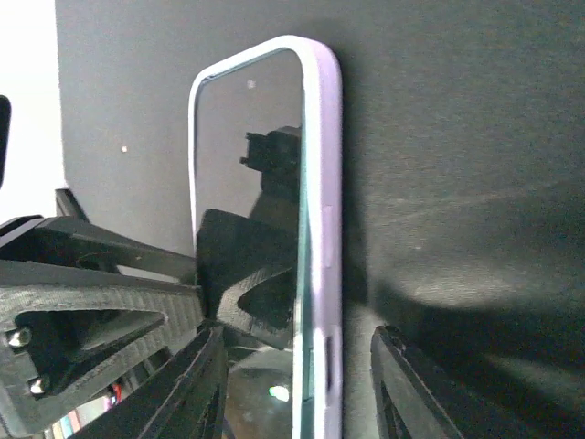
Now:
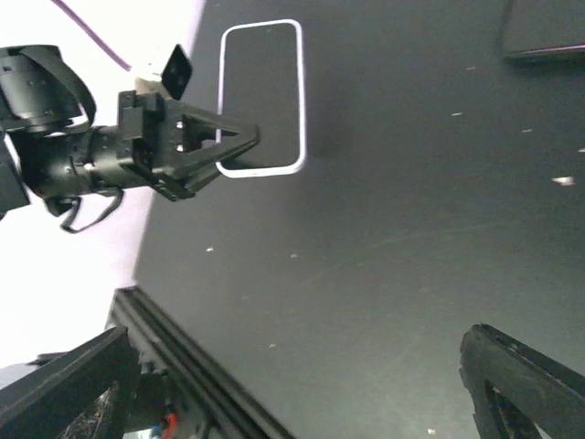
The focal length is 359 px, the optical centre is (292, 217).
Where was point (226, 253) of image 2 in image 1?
[142, 158]
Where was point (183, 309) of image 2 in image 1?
hidden
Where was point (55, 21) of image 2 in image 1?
out of view
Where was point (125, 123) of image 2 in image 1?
moved
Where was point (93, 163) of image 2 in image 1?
out of view
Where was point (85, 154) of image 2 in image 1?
out of view
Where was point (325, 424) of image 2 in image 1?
out of view
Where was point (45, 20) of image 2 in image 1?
out of view
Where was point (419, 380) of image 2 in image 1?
out of view
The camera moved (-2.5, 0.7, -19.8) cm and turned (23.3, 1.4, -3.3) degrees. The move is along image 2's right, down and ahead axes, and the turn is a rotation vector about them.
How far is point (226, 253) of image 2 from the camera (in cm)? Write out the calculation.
Match in image 1: (142, 158)
Lens distortion: small
With the camera's turn undone = (142, 158) rotated by (-23.3, -1.4, 3.3) degrees = (129, 297)
Shift in x = 129 - 226 = -97 px
Pixels from centre = 129 - 292 = -163 px
Depth = (focal length * move right - pixels from centre * move ahead) / shift = (359 * (-2.5) - (-163) * (-19.8)) / (-97) = (-897.5 - 3227.4) / (-97) = -4124.9 / (-97) = 42.5 cm
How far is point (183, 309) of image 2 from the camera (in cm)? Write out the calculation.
Match in image 1: hidden, so can't triangulate
Depth by eye ≈ 47.6 cm
